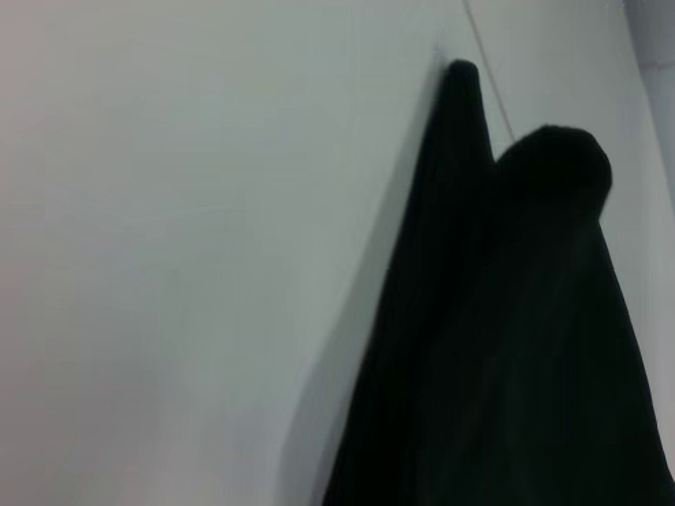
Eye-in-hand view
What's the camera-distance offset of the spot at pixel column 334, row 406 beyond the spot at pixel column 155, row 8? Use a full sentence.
The range offset of the spot at pixel column 334, row 406 beyond the spot at pixel column 155, row 8 is 50 mm.

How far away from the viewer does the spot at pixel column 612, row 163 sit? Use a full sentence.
The distance between the lens and the spot at pixel column 612, row 163 is 732 mm.

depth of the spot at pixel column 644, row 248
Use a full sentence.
In camera coordinates, the spot at pixel column 644, row 248 has a depth of 840 mm.

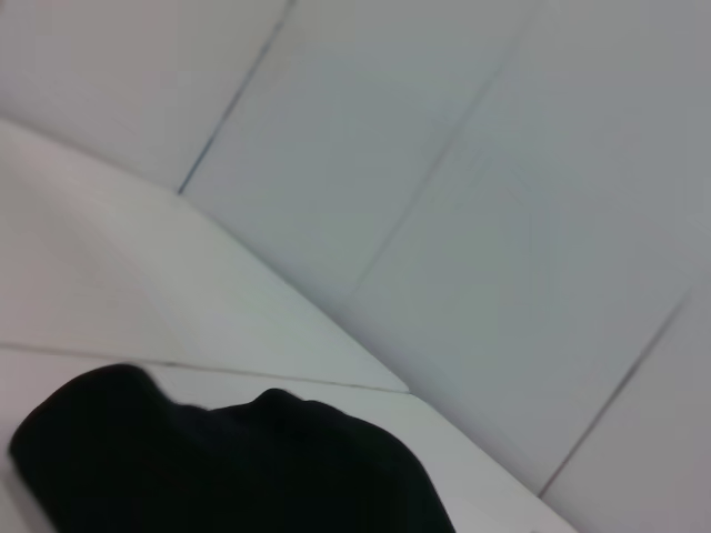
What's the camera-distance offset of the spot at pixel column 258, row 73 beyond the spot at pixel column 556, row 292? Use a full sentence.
The range offset of the spot at pixel column 258, row 73 beyond the spot at pixel column 556, row 292 is 267 mm.

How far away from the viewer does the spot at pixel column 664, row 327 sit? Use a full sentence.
The distance between the lens and the spot at pixel column 664, row 327 is 812 mm.

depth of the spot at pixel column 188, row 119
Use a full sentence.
In camera coordinates, the spot at pixel column 188, row 119 has a depth of 1128 mm.

